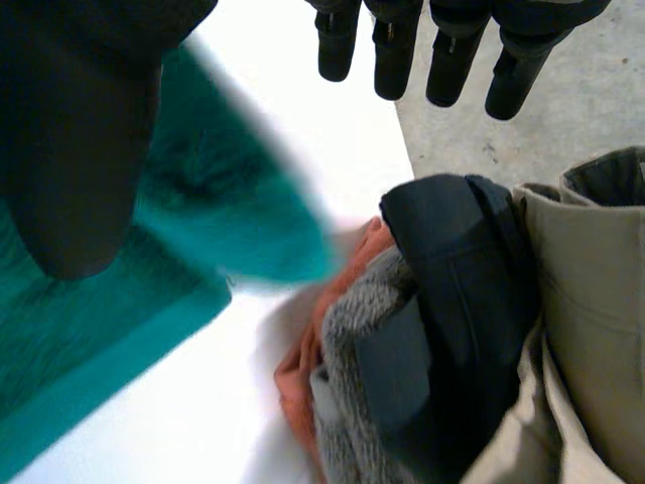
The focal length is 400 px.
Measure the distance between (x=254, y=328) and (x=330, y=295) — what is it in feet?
0.15

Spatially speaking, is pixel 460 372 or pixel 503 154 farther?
pixel 503 154

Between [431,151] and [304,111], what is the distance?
1.019 feet

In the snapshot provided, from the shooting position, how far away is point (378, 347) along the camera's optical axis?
0.15m

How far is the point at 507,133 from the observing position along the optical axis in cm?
51.3

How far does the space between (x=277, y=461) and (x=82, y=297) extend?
0.431 ft

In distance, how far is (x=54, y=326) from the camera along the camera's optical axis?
12.4cm

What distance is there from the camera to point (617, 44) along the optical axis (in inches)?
17.35

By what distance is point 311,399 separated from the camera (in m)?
0.20

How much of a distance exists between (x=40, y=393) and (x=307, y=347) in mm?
127

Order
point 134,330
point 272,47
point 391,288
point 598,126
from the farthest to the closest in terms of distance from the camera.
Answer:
point 598,126, point 272,47, point 391,288, point 134,330

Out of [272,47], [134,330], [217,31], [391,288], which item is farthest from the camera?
[272,47]

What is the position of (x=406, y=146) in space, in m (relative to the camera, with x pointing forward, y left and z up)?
(0.573, -0.126, 0.133)

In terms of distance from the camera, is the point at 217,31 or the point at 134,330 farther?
the point at 217,31

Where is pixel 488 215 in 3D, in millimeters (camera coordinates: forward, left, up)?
(175, -75, 10)

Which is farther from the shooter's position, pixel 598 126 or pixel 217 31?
pixel 598 126

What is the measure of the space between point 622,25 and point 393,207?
0.45 meters

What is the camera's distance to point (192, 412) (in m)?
0.16

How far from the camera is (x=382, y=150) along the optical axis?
459 mm

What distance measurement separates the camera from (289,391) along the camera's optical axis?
0.677 ft

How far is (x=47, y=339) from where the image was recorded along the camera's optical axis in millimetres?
122

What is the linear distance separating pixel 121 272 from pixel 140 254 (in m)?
0.01

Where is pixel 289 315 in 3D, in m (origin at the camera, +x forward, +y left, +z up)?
(0.234, 0.017, -0.045)
